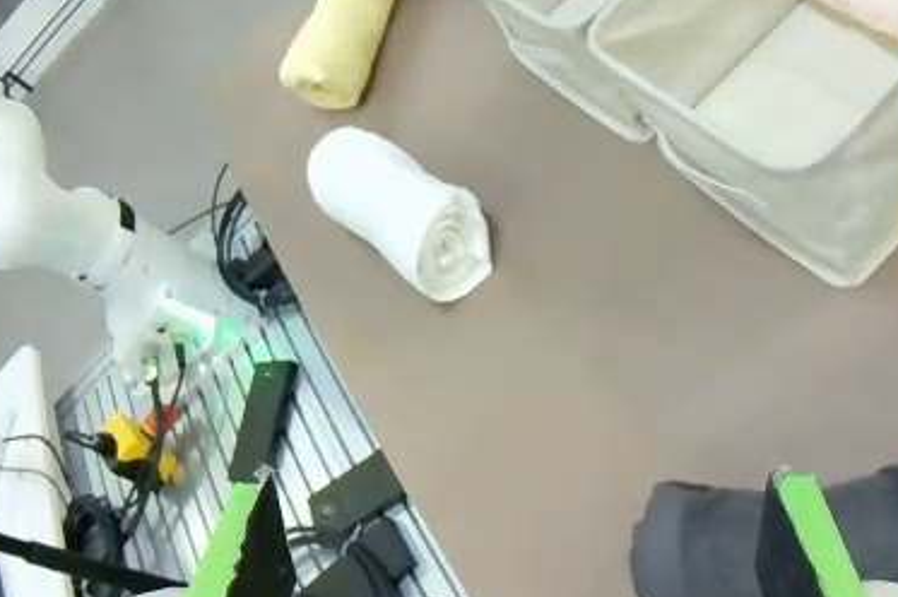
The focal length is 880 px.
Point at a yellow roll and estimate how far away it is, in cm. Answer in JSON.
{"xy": [328, 58], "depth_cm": 88.9}
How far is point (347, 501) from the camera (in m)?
0.853
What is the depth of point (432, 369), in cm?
71.1
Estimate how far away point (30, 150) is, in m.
0.873
